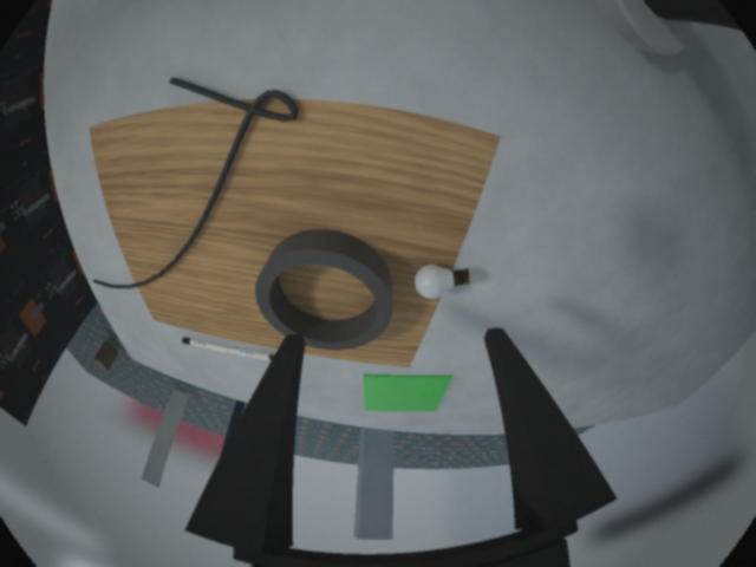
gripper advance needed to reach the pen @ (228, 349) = 2.8 inches
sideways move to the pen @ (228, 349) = 6.6 inches to the left
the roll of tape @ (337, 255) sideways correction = 1.2 inches to the left
